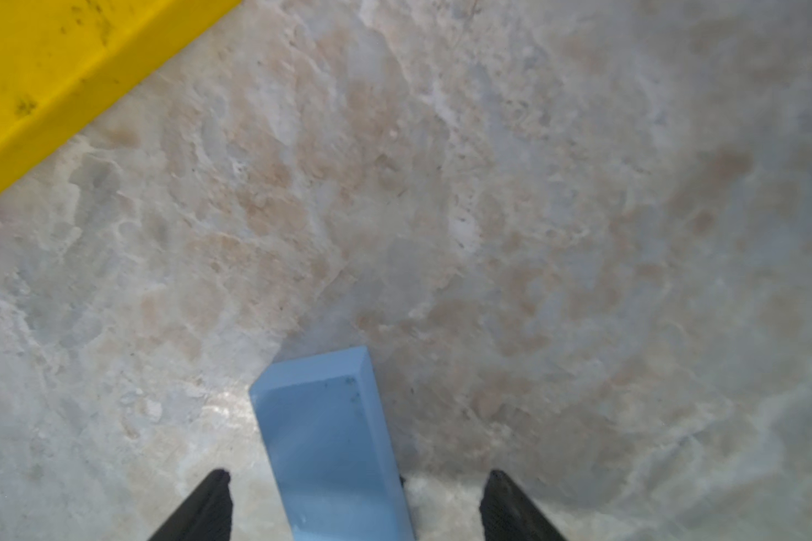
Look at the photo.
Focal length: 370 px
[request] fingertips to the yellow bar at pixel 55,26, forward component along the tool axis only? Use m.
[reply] Approximately 0.032 meters.
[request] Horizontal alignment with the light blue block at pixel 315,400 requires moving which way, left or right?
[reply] Looks like left.
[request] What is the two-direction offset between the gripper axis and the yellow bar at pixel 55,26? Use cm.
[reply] The sideways and vertical offset from the gripper's axis to the yellow bar at pixel 55,26 is 6.8 centimeters left and 9.8 centimeters up.
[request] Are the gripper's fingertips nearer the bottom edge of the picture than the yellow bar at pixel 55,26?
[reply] Yes.
